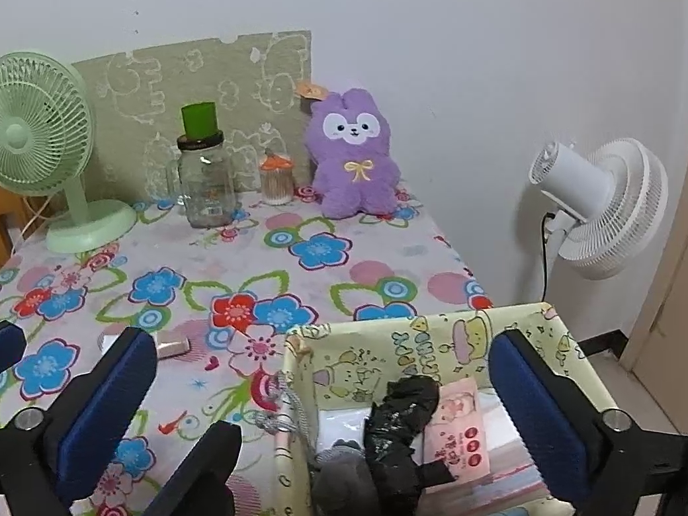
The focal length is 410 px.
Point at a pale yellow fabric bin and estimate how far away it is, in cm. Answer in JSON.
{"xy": [341, 365], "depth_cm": 27.5}
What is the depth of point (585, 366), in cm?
20.8
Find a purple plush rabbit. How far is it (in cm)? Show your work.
Pixel: (348, 135)
Edge pixels: (315, 161), (389, 148)
Size in the image = √((389 − 315)² + (161 − 148)²) = 75 px
True size ≈ 11.9 cm
Depth = focal length × true size ÷ size in the image = 410 × 11.9 ÷ 75 = 65.1 cm
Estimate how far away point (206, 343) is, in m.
0.39
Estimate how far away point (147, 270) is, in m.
0.52
